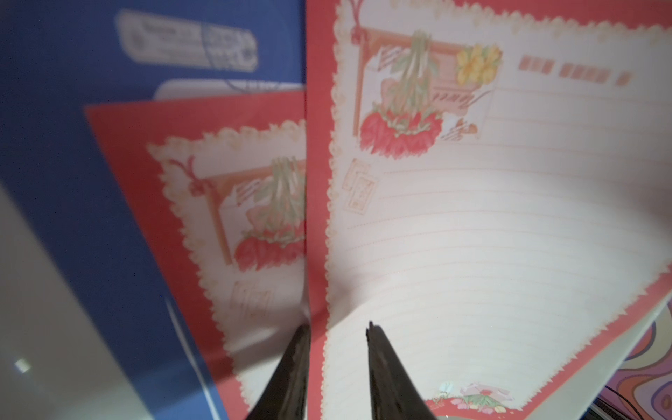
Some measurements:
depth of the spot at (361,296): 9.9 cm
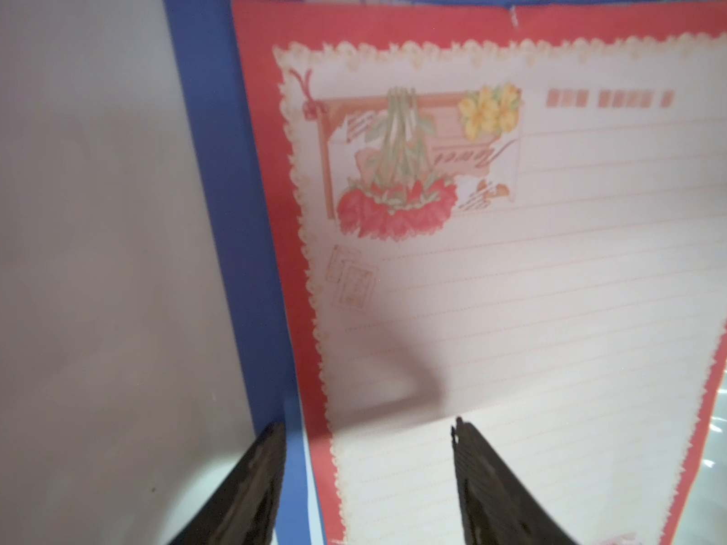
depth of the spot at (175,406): 9.2 cm
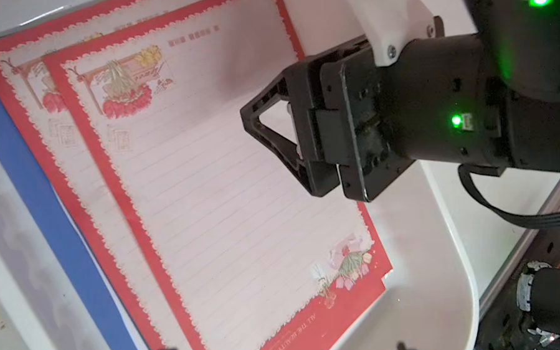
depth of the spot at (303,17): 32.3 cm
